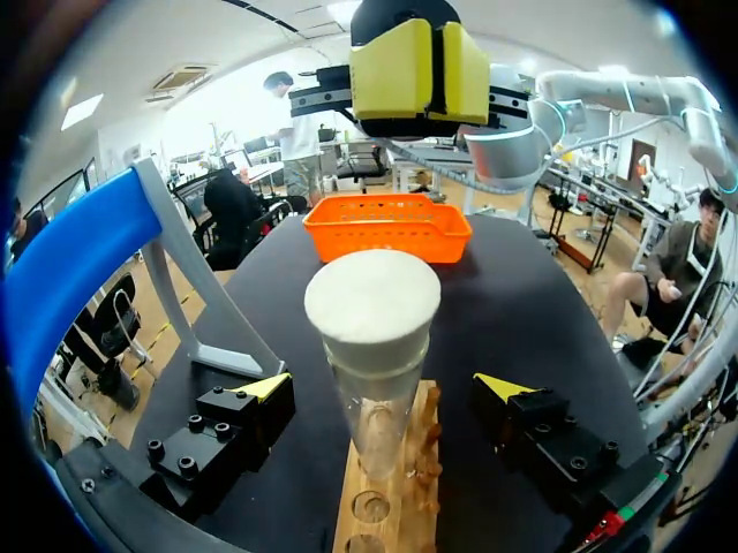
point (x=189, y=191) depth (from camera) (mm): 884
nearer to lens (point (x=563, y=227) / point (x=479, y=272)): point (x=479, y=272)
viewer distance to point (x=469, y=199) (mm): 1732
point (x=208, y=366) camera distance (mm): 270
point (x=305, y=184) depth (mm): 1897
